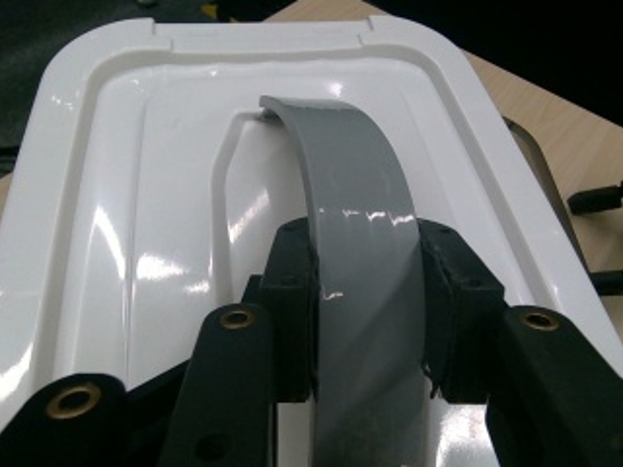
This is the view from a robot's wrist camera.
Operator: please estimate depth for point (481, 69)
[A] 16 centimetres [B] 29 centimetres [C] 50 centimetres [D] 9 centimetres
Robot: [C] 50 centimetres
Operator: Is point (20, 94) located more distant from the camera compared to point (614, 191)?
[A] Yes [B] No
Robot: [A] Yes
Operator: From this vantage point, how far off is point (481, 341)?
[A] 5 centimetres [B] 8 centimetres
Robot: [B] 8 centimetres
Operator: From this vantage point, how far off is point (6, 41)?
[A] 20 centimetres [B] 147 centimetres [C] 75 centimetres [D] 38 centimetres
Robot: [B] 147 centimetres
Operator: Estimate depth: point (585, 94).
[A] 17 centimetres [B] 33 centimetres [C] 63 centimetres
Robot: [C] 63 centimetres
